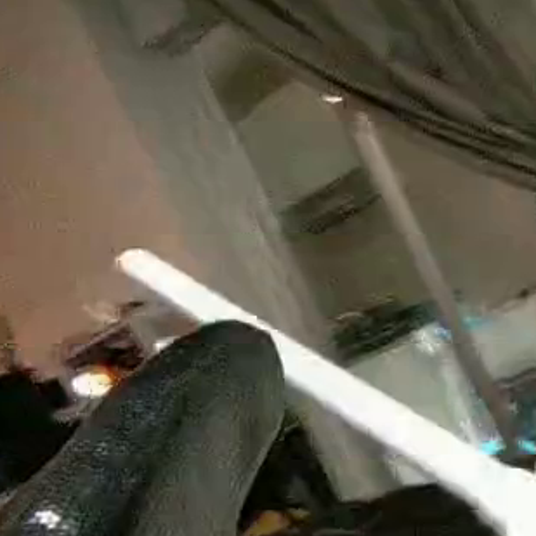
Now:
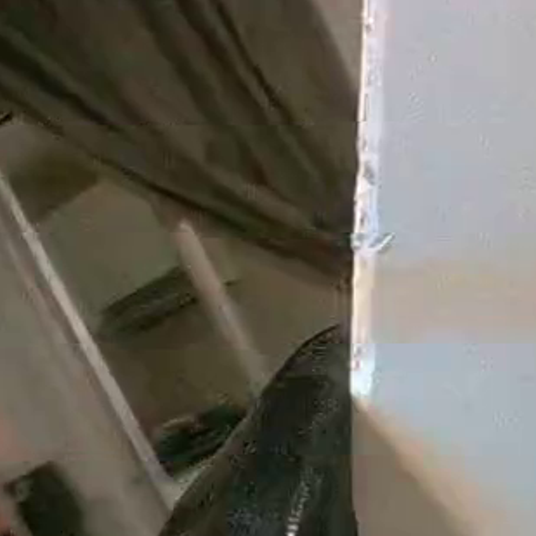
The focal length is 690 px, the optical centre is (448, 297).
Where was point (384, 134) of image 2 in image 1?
moved
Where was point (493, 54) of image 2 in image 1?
out of view
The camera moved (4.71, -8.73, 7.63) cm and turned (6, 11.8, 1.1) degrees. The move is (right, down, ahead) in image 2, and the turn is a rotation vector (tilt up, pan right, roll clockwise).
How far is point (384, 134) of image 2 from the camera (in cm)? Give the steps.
In image 1: it moved, so can't triangulate
Estimated depth ~ 8.8 cm
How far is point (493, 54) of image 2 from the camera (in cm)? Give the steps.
In image 1: out of view, so can't triangulate
Estimated depth ~ 9.1 cm
